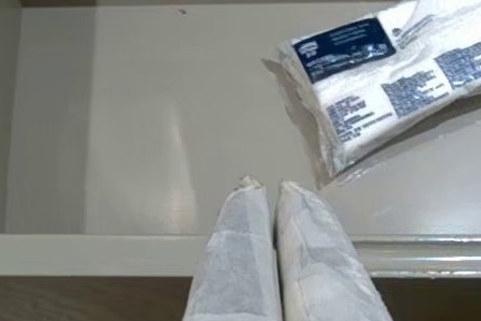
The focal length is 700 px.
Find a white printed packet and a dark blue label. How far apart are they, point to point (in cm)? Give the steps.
White printed packet: pixel (477, 32), depth ≈ 50.2 cm
Dark blue label: pixel (333, 52), depth ≈ 52.1 cm
Offset across the image ≈ 10.1 cm
Depth offset = 52.1 - 50.2 = 1.9 cm
Total distance = √(offset across the image² + depth offset²) = √(10.1² + 1.9²) = 10.3 cm
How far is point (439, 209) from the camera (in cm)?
52.0
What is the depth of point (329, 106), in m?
0.51
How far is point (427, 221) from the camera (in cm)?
51.8
